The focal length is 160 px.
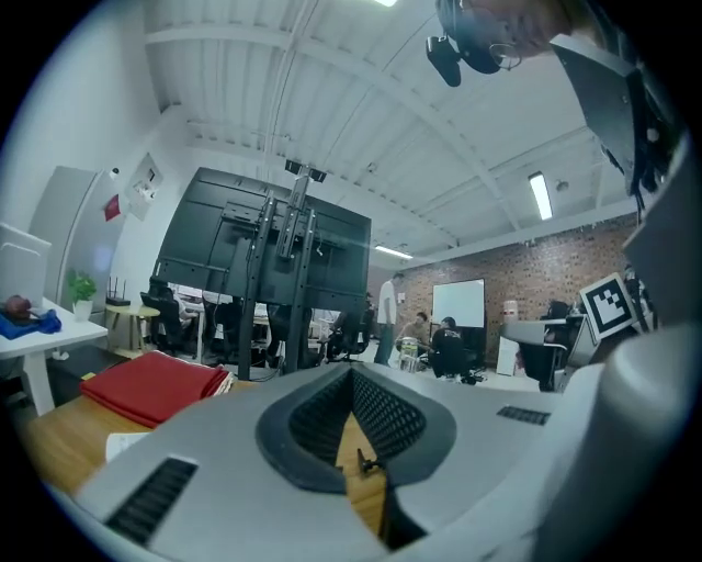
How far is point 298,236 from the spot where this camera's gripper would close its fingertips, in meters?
0.828

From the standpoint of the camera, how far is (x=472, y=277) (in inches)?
136.62

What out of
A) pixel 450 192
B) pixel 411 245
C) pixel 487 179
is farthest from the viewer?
pixel 411 245

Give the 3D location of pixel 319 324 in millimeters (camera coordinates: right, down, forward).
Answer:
(-644, 983, 3437)

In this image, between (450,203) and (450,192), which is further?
(450,203)

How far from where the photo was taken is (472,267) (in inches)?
138.28

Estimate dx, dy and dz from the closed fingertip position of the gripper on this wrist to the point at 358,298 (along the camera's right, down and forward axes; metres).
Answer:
(0.044, 0.070, 0.925)

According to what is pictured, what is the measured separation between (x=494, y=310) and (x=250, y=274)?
4.233m

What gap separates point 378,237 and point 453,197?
2.290 metres

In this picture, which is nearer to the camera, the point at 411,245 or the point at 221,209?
the point at 221,209

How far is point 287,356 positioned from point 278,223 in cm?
66.3

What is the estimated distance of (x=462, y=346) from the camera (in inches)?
84.63

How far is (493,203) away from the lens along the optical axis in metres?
2.328

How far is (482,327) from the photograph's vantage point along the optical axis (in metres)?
2.537

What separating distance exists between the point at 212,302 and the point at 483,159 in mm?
3801

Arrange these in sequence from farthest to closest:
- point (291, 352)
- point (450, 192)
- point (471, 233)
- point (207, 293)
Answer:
point (471, 233), point (450, 192), point (207, 293), point (291, 352)

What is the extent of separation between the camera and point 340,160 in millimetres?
2078

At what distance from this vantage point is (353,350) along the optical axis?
8.268 ft

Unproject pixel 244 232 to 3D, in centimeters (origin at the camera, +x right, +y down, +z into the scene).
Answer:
(-56.6, -24.8, 78.3)

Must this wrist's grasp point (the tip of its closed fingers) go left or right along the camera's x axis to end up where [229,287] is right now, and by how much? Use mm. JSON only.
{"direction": "left", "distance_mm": 592}

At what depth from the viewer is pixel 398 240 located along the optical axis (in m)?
4.532

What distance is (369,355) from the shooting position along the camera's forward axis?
12.094ft

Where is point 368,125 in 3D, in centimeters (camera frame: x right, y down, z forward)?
(20.9, -176.1, 150.2)

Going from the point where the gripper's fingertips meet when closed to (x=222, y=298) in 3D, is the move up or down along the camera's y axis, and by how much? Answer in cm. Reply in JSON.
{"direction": "down", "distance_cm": 16.1}

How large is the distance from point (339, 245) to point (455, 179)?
2423mm

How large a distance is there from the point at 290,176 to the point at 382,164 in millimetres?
1498

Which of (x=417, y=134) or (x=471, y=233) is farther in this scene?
(x=471, y=233)
